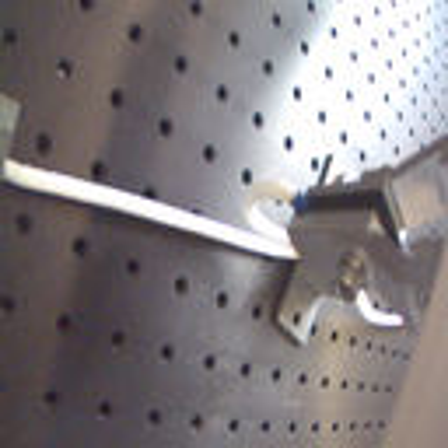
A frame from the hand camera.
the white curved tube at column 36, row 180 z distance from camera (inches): 4.8
